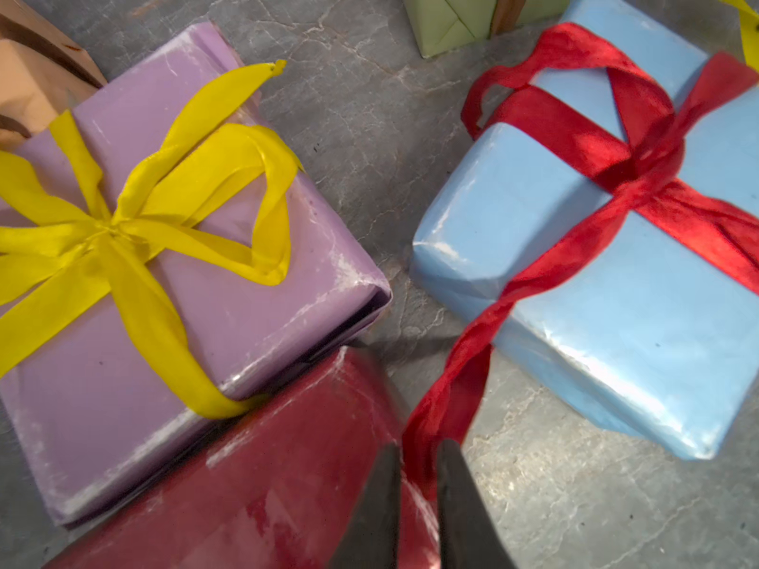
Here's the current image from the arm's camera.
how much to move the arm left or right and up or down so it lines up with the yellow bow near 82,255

left 121 millimeters, up 43 millimeters

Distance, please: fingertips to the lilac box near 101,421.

112 millimeters

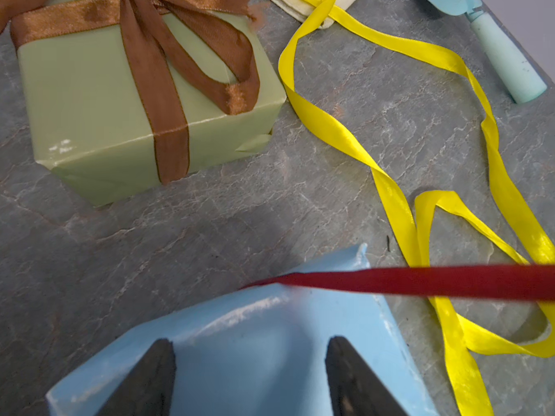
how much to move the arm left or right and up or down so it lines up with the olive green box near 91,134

left 73 millimeters, up 54 millimeters

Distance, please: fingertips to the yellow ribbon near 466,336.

191 millimeters

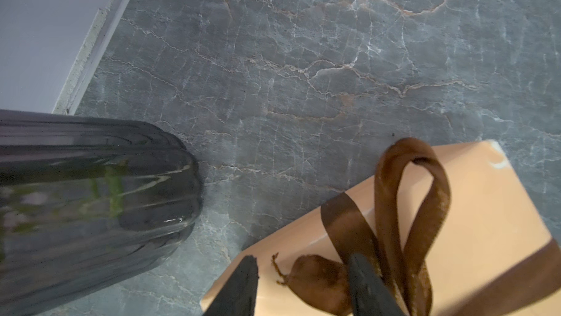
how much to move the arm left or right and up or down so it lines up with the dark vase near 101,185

left 94 millimeters, up 29 millimeters

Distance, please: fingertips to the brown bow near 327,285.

15 millimeters

